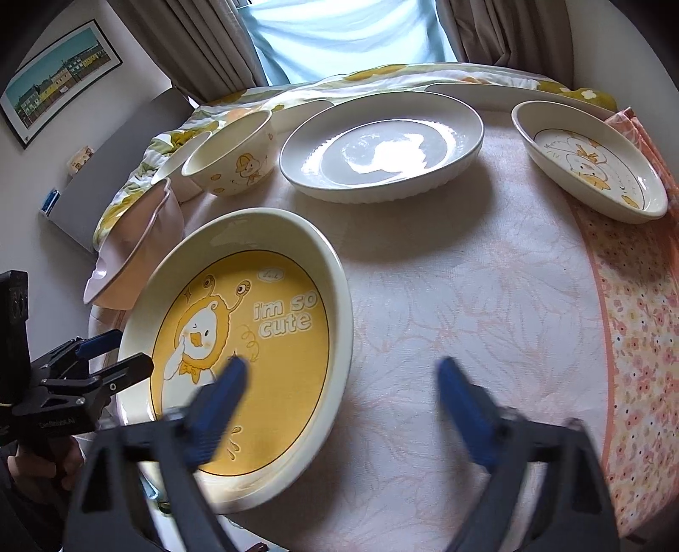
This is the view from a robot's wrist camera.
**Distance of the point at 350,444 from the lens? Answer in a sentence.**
The point at 350,444 lies at roughly 10.9 centimetres from the camera.

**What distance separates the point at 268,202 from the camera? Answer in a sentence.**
In this image, the depth of the point at 268,202 is roughly 22.4 centimetres.

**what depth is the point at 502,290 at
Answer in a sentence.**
Measured from the camera, the point at 502,290 is 12.1 centimetres away.

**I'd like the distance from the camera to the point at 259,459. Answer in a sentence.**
The z-distance from the camera to the point at 259,459 is 10.7 centimetres.

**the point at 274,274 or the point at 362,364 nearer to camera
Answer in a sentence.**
In this photo, of the point at 274,274 and the point at 362,364, the one closer to the camera is the point at 362,364.

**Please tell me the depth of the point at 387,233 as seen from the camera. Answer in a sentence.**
Seen from the camera, the point at 387,233 lies at a depth of 16.2 centimetres.

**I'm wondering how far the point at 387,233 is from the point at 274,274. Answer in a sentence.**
A string stretched from the point at 274,274 to the point at 387,233 would measure 7.6 centimetres.

